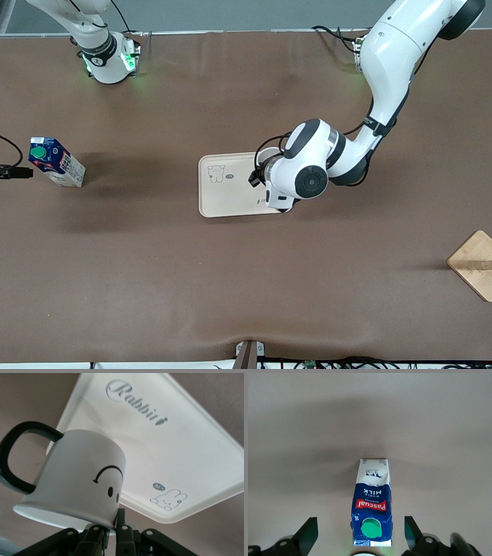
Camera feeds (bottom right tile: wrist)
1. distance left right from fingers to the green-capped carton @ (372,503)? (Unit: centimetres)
1.4 centimeters to the right
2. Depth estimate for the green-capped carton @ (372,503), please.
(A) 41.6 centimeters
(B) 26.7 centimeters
B
